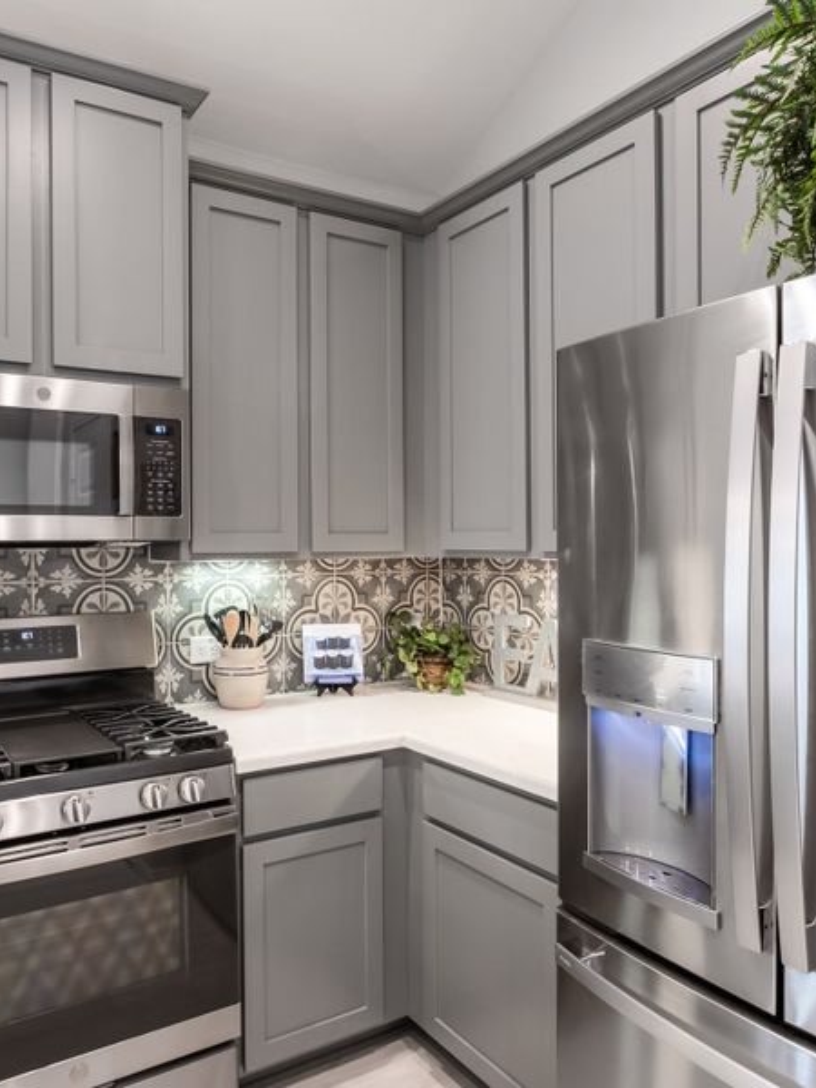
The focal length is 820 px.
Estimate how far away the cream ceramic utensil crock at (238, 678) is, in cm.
254.9
